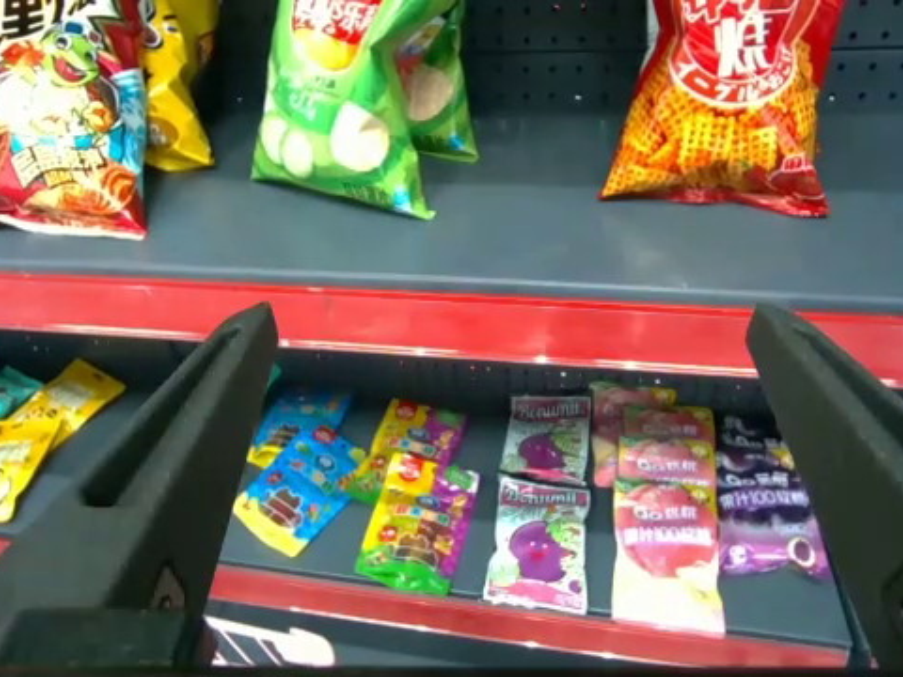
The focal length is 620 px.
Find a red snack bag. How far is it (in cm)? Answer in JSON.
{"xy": [719, 138], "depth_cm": 39.7}
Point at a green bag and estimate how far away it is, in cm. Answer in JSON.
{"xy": [333, 138], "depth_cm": 41.7}
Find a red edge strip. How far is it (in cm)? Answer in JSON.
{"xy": [247, 585], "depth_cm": 68.7}
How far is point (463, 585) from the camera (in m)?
0.654
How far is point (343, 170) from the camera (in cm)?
42.5
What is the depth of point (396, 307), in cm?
36.9
